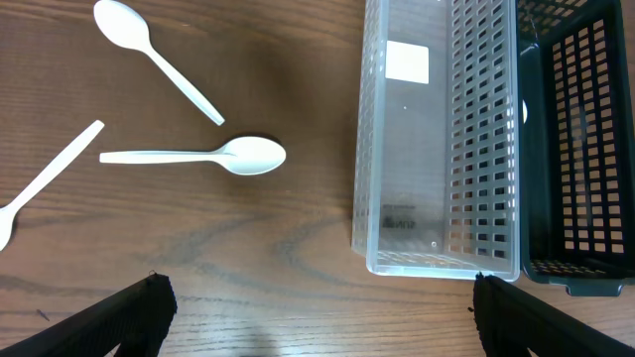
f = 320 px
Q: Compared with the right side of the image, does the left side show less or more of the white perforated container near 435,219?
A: less
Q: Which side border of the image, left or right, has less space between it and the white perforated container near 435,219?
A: right
